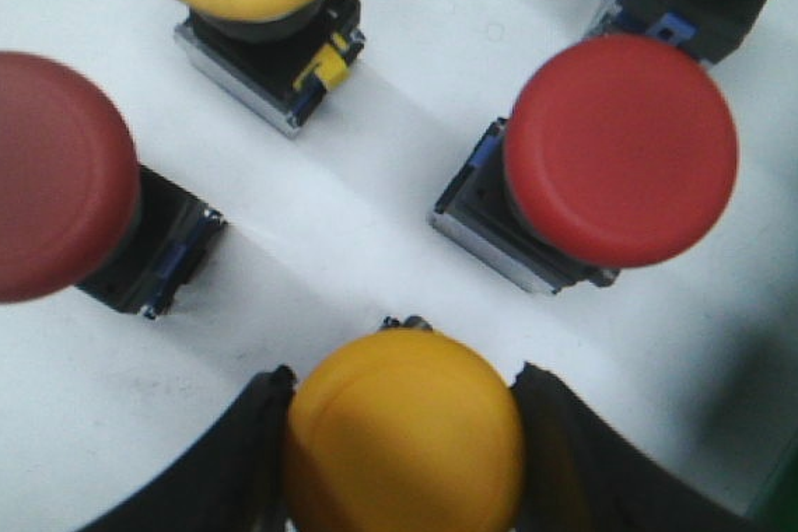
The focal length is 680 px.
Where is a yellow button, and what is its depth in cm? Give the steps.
Position in the image: (403, 450)
Endpoints: (284, 459), (522, 459)
Apparent size = 522 - 284 = 238 px
Physical size ≈ 3.7 cm
Distance = focal length · physical size / apparent size = 680 · 3.7 / 238 = 10.6 cm
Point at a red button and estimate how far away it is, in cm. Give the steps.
Position in the image: (620, 144)
Endpoints: (516, 106), (728, 197)
Apparent size = √((728 - 516)² + (197 - 106)²) = 231 px
Physical size ≈ 3.7 cm
Distance = focal length · physical size / apparent size = 680 · 3.7 / 231 = 10.9 cm
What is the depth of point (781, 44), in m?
0.198
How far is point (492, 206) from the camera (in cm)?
14.6
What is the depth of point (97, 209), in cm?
10.2
